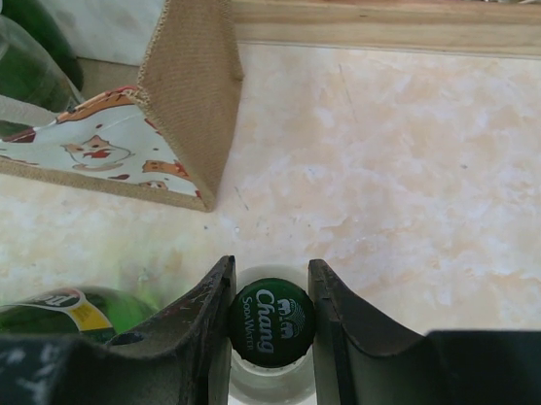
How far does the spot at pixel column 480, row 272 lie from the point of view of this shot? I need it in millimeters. 305
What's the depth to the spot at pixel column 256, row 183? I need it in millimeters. 332
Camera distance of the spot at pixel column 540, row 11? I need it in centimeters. 33.0
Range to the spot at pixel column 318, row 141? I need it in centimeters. 34.5
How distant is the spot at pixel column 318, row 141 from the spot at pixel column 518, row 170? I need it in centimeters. 18.3
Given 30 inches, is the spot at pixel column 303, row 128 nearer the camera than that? Yes.
